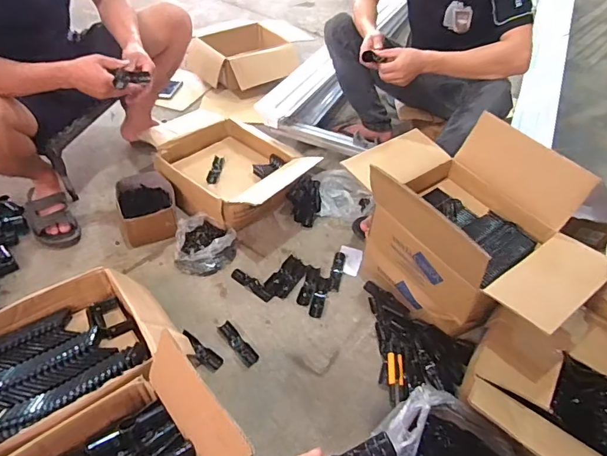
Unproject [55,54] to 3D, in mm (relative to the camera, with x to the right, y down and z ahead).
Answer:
(-661, -463, 1209)

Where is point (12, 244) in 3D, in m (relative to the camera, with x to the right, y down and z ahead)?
(-0.786, 0.044, 1.230)

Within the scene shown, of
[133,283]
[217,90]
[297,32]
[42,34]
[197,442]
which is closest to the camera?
[197,442]

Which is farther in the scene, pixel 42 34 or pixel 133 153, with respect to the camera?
pixel 133 153

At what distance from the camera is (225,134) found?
1.456 m

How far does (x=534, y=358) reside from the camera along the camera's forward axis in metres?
0.887

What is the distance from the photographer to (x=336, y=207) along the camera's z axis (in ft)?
4.392

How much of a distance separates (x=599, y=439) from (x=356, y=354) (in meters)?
0.482

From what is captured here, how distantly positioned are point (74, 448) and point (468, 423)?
0.718 metres

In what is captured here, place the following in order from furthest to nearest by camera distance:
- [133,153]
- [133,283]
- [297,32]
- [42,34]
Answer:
[297,32] > [133,153] > [42,34] > [133,283]

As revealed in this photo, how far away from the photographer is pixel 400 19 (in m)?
1.815

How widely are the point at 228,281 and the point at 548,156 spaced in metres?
0.813

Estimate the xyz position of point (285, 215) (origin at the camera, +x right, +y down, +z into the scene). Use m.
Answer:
(-0.052, -0.038, 1.338)

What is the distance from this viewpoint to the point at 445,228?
2.708ft

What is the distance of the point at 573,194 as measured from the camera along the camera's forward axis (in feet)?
3.136

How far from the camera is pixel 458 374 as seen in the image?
989mm

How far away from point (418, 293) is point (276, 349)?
0.354m

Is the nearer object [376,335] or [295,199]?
[376,335]

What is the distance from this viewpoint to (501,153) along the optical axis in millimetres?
1038

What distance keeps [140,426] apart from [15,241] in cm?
74.9

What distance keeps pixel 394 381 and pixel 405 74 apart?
742 mm

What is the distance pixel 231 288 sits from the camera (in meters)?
1.149

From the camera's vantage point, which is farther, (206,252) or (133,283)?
(206,252)
